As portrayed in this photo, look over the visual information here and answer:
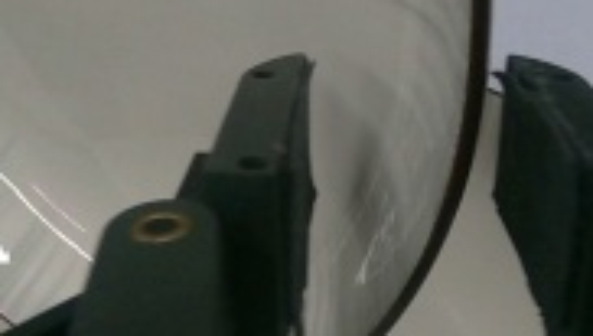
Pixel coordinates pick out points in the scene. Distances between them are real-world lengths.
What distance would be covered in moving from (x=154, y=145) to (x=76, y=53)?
0.029 meters

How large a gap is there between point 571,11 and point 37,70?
17.1 centimetres

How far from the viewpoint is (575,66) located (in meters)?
0.218

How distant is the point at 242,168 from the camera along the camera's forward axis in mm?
76

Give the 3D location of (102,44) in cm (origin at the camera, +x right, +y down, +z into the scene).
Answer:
(-4.5, -2.9, 16.6)

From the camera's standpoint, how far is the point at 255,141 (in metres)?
0.080

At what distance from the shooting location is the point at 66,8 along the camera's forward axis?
0.542 feet

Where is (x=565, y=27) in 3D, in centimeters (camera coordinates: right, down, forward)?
(9.1, -4.7, 23.1)

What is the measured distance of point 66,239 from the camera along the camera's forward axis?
0.182m

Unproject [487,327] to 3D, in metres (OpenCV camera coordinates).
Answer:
(0.042, 0.034, 0.154)

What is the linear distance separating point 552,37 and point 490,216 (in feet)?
0.304

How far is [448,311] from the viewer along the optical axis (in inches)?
6.33

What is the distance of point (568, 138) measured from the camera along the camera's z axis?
0.247 feet

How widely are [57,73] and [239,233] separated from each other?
11.5 centimetres

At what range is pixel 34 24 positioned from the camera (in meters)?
0.168

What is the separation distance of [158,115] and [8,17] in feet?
0.139

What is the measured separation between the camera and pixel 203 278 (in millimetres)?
63
